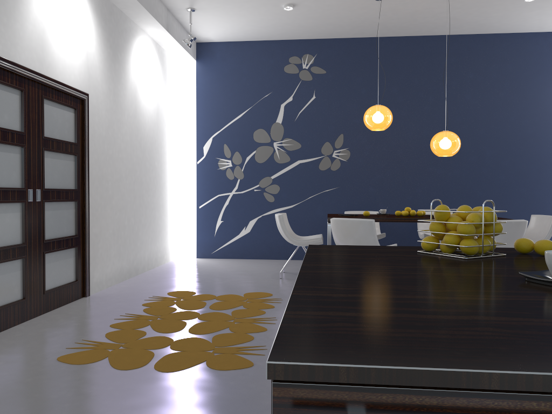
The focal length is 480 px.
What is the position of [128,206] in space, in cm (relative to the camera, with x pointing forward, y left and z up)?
(586, 181, 1)

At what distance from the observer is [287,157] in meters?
7.62

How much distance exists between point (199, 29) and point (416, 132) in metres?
3.65

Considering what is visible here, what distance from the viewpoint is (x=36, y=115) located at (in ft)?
13.2

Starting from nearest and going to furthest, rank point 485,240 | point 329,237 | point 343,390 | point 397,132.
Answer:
1. point 343,390
2. point 485,240
3. point 329,237
4. point 397,132

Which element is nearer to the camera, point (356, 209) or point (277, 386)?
point (277, 386)

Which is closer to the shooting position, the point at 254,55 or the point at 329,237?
the point at 329,237

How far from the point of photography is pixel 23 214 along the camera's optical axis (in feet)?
12.7

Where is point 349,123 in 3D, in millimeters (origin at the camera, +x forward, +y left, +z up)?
(7503, -1155, 1307)

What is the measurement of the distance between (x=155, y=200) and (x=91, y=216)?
6.09ft

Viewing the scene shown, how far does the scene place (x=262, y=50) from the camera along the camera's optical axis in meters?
7.62

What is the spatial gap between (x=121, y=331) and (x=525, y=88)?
669cm

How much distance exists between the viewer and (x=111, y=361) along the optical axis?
2960mm

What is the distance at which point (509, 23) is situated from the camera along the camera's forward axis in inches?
268

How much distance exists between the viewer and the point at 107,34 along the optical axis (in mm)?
5255

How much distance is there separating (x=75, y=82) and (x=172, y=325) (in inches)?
100

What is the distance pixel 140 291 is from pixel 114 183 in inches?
50.3

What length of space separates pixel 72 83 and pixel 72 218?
1288 millimetres

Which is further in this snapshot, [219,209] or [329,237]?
[219,209]

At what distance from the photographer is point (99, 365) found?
2.91 m

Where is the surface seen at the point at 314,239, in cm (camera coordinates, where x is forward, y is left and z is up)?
(588, -47, -39)

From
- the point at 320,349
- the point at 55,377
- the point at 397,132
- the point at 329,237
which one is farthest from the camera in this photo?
the point at 397,132

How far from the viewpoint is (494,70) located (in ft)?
23.8
